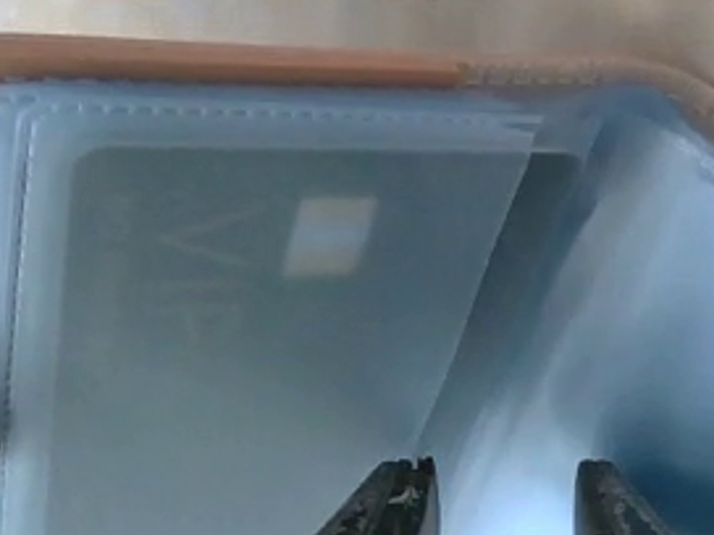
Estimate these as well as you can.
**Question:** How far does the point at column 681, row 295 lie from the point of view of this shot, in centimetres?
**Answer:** 13.1 cm

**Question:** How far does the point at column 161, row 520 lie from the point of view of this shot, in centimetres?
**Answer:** 14.9 cm

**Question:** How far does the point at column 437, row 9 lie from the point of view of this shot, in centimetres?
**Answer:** 16.3 cm

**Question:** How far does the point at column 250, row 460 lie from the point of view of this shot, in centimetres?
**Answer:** 14.9 cm

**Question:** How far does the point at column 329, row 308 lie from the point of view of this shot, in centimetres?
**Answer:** 13.9 cm

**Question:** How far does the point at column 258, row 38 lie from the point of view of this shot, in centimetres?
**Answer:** 20.0 cm

